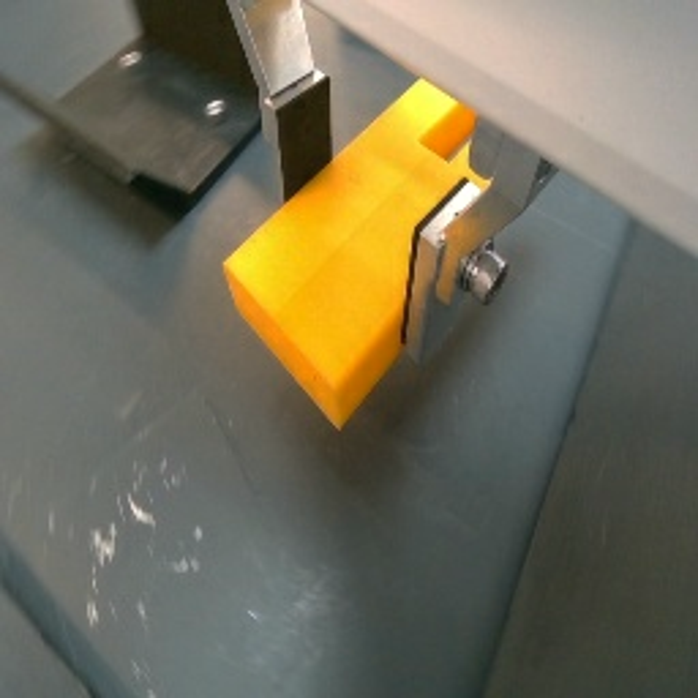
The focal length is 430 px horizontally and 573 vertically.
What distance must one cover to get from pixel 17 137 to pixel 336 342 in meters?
0.26

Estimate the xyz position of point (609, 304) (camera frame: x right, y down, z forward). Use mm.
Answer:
(125, -16, 196)

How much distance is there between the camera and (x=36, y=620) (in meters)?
0.15

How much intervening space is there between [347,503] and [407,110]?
12.4 centimetres

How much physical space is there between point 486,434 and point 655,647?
3.11 inches

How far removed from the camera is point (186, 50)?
277 mm

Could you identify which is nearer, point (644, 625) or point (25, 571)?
point (644, 625)

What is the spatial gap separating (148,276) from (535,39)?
0.20 metres

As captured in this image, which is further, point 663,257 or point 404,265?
point 663,257

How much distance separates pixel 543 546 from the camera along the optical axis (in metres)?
0.15

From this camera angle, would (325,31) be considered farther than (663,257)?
Yes

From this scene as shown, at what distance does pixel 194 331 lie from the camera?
0.667ft

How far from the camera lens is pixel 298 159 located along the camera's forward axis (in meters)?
0.16

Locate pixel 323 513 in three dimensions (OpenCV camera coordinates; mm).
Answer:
(-7, 49, 167)

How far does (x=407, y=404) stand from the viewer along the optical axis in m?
0.19

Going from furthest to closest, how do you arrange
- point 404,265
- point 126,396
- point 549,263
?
point 549,263 → point 126,396 → point 404,265

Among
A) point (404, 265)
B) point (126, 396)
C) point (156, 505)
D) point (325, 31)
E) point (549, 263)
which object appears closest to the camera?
point (404, 265)

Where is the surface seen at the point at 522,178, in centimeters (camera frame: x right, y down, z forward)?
(4.4, -3.1, 10.3)

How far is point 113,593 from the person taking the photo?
0.510 ft

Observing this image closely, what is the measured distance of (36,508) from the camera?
0.17 m

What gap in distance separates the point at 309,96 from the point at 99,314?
135 mm

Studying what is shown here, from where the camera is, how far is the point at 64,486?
172mm
